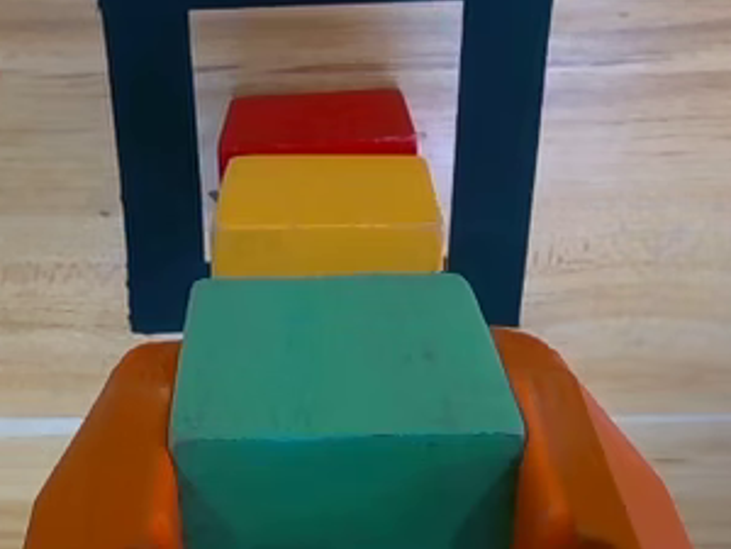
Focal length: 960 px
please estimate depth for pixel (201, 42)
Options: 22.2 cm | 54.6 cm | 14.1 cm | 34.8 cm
22.2 cm
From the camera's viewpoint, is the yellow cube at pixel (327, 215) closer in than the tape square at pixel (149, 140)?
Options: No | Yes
Yes
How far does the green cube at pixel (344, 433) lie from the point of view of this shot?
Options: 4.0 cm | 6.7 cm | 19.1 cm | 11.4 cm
11.4 cm
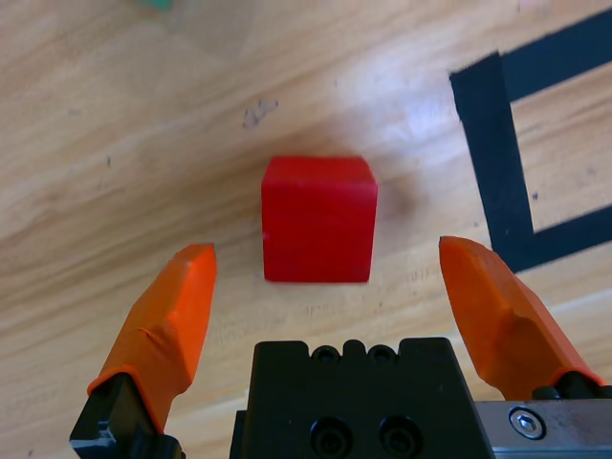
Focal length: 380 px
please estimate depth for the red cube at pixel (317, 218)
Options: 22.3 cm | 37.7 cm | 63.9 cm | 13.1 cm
13.1 cm
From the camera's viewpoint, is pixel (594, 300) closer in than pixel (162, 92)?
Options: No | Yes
No
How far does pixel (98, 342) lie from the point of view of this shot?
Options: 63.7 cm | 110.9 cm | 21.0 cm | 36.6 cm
21.0 cm
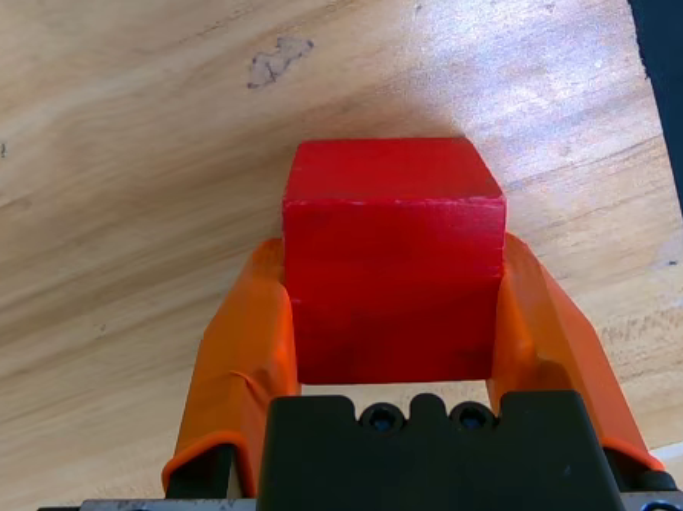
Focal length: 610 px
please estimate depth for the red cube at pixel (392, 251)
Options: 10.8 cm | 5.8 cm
10.8 cm
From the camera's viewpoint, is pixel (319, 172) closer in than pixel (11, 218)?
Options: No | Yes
Yes
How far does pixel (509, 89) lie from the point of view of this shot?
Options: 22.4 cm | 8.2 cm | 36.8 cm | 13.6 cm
13.6 cm
